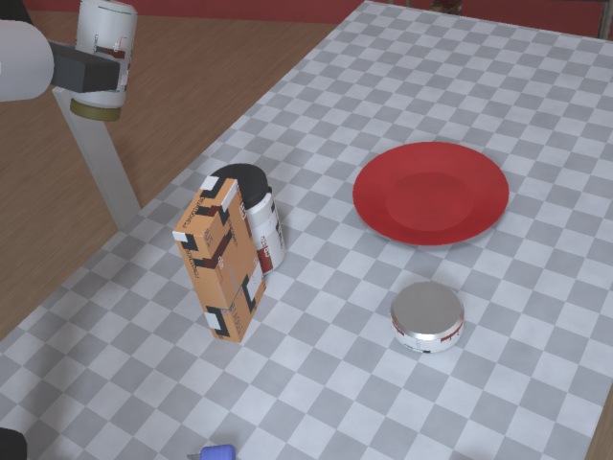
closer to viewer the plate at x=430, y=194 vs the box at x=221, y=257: the box
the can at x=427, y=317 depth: 75 cm
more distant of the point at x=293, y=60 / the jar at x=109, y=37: the point at x=293, y=60
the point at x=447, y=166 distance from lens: 96 cm
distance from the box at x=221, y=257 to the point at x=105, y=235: 168 cm
